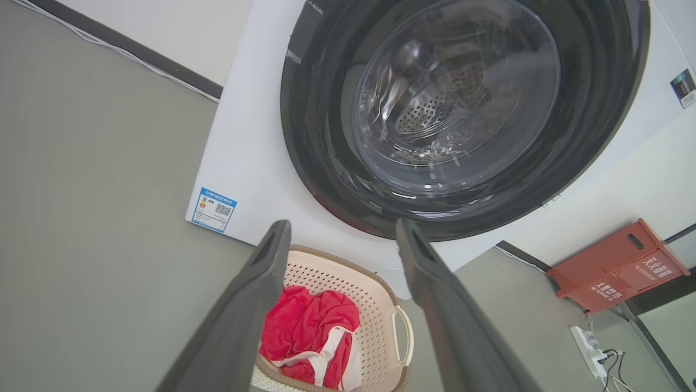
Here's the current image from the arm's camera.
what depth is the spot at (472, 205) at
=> 51.1 cm
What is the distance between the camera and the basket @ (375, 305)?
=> 61.4 cm
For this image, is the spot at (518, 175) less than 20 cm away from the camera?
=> nope
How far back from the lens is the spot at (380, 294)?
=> 60.5 cm
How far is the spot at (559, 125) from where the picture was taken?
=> 40.0 cm
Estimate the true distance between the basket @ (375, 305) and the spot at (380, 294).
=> 3.1 cm
